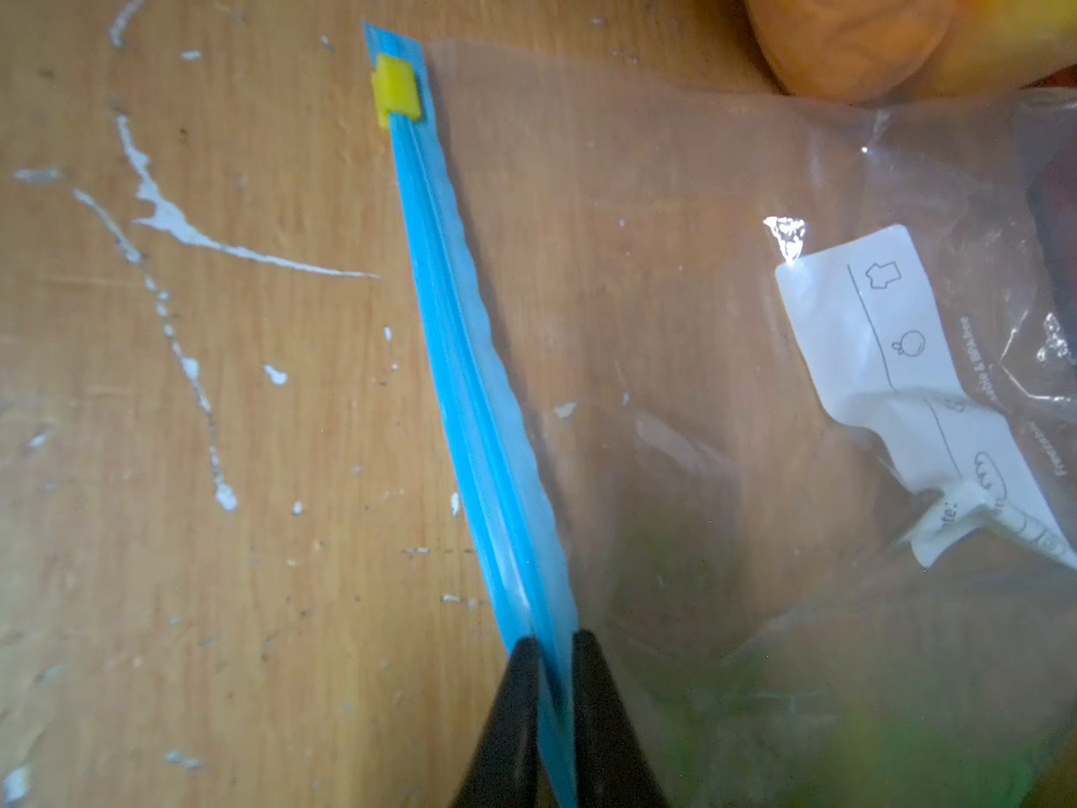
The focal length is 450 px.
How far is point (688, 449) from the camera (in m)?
0.135
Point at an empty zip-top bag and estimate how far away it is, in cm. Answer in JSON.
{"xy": [659, 314], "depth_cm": 14.0}
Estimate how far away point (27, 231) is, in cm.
8.8
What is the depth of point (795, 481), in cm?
14.7
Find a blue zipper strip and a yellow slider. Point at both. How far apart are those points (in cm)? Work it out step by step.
Blue zipper strip: pixel (458, 349), depth ≈ 11.1 cm
Yellow slider: pixel (399, 91), depth ≈ 11.8 cm
Gap in the image plane ≈ 6.6 cm
Depth gap = 11.8 − 11.1 = 0.7 cm
Distance = √(gap in the image plane² + depth gap²) = √(6.6² + 0.7²) = 6.6 cm
